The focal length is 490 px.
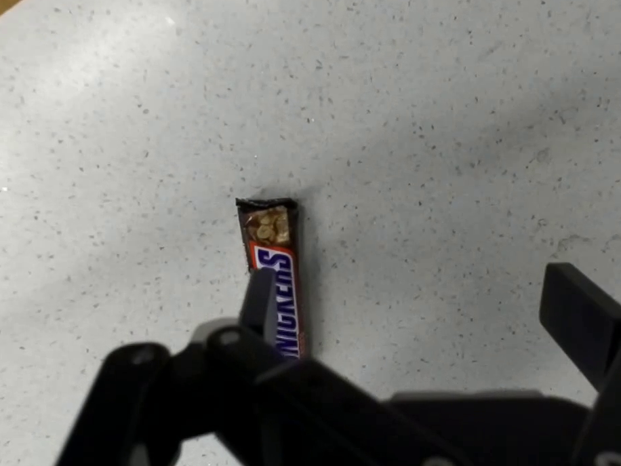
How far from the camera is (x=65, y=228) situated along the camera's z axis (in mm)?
285

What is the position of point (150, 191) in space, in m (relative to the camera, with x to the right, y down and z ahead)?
(-0.092, -0.024, 0.285)

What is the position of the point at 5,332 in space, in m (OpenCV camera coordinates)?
(-0.181, 0.059, 0.296)

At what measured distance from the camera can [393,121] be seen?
0.947 feet

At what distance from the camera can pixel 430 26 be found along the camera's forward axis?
279 millimetres

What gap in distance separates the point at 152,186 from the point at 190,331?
9.2cm

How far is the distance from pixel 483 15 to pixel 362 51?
73mm

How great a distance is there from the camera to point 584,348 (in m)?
0.133

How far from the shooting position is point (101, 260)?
29.1cm

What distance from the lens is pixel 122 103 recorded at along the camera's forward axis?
0.893 ft

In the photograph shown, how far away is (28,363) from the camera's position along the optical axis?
30.2 cm

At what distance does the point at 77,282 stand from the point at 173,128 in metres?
0.107

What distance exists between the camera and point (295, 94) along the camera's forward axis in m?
0.280

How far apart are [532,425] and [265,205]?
204 mm

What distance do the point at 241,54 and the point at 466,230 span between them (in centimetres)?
17.1

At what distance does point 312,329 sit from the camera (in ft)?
1.032

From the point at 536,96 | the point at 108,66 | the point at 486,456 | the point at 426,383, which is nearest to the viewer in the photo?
the point at 486,456

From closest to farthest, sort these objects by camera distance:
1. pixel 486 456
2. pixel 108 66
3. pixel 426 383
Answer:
pixel 486 456 < pixel 108 66 < pixel 426 383

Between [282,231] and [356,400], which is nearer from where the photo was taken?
[356,400]

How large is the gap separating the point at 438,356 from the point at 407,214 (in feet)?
0.328

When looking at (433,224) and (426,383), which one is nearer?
(433,224)

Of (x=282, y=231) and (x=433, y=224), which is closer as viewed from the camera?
(x=282, y=231)

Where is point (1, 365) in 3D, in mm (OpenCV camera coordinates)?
(-186, 80, 301)
